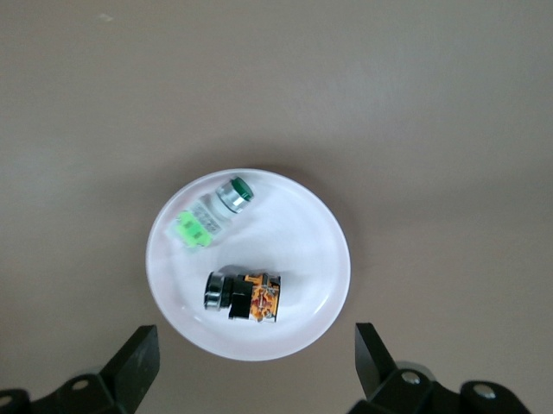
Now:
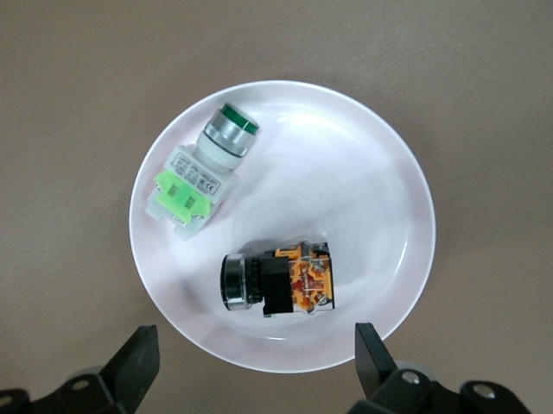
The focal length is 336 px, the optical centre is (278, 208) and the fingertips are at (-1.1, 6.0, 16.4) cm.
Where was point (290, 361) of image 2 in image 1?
[237, 351]
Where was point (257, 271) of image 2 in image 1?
[230, 287]
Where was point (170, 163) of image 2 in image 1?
[190, 208]
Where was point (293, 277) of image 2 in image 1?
[253, 296]
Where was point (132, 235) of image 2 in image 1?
[149, 243]
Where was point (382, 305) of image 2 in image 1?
[306, 326]
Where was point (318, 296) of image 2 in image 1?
[267, 312]
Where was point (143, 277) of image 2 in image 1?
[150, 273]
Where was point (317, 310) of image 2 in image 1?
[264, 320]
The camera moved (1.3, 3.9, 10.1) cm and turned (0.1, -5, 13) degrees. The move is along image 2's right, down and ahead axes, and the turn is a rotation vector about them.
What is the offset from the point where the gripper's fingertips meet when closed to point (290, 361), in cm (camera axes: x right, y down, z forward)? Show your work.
In image 1: (237, 351)
Lens distortion: small
With the camera's turn undone = (237, 351) rotated by (-0.1, 5, -13) degrees = (299, 354)
Shift in x = 299 - 290 = 9 px, too small to triangulate
Depth ≈ 22.8 cm
Right of the camera = (x - centre x) · depth / focal length = (290 - 278) · 22.8 / 336 = 0.8 cm
Down from the camera = (y - centre y) · depth / focal length = (361 - 208) · 22.8 / 336 = 10.4 cm
Offset = (right, down, depth) - fingertips = (0.8, 10.4, 22.8) - (-1.1, 6.0, 16.4) = (1.9, 4.4, 6.4) cm
Would closing now pinch that exact spot? no
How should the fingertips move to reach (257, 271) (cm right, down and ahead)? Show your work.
In image 1: (230, 287)
Lens distortion: small
With the camera's turn undone = (230, 287) rotated by (-0.1, 5, -13) degrees = (278, 293)
Shift in y = 293 - 271 = 22 px
Pixels from centre = 293 - 208 = 85 px
Depth = (focal length · move down - pixels from centre · move ahead) / shift = (336 · 3.9 - 85 · 10.1) / 22 = (1310.4 - 858.5) / 22 = 451.9 / 22 = 20.5 cm
Right of the camera = (x - centre x) · depth / focal length = (257 - 278) · 20.5 / 336 = -1.3 cm
Down from the camera = (y - centre y) · depth / focal length = (271 - 208) · 20.5 / 336 = 3.8 cm
Offset = (right, down, depth) - fingertips = (-1.3, 3.8, 20.5) - (-1.1, 6.0, 16.4) = (-0.2, -2.2, 4.1) cm
Would closing now pinch that exact spot? no
